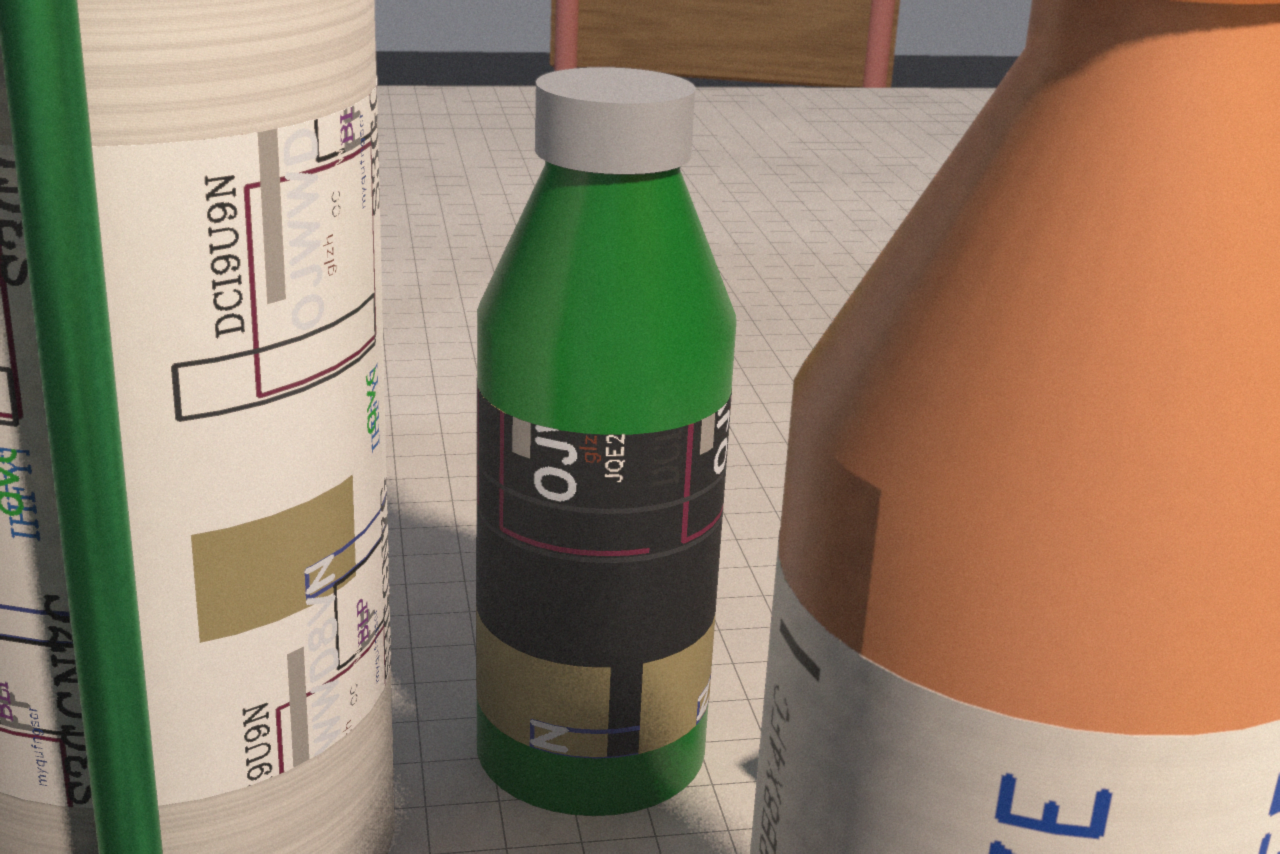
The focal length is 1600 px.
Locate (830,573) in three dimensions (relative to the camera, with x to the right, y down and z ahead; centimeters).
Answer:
(2.1, 1.6, 17.6)

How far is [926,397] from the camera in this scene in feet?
0.538

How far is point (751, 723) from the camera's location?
372 mm

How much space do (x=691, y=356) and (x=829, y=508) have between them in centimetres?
13.0

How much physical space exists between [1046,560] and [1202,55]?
0.168ft

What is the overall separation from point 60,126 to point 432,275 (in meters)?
0.434

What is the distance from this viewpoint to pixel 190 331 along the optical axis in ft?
0.795

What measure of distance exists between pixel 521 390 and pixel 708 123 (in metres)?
0.619

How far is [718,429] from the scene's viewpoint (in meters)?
0.317

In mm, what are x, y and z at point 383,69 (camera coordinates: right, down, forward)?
(-686, -956, 4277)

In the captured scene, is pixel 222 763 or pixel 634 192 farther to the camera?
pixel 634 192

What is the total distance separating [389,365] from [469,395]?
38 millimetres

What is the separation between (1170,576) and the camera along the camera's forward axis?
0.507 ft

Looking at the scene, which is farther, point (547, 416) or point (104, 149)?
point (547, 416)

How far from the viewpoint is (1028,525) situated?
6.16 inches

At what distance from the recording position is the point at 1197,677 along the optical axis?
160mm

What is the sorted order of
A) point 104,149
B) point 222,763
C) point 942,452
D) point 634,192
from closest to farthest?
1. point 942,452
2. point 104,149
3. point 222,763
4. point 634,192

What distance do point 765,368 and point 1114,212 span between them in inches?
16.34

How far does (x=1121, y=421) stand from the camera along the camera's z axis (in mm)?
155

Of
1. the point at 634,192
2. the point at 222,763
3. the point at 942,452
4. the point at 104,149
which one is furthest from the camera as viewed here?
the point at 634,192

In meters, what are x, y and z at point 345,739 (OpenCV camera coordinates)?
(-0.054, 0.058, 0.295)

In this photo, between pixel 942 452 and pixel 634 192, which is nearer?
pixel 942 452

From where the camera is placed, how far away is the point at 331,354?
26.3 cm
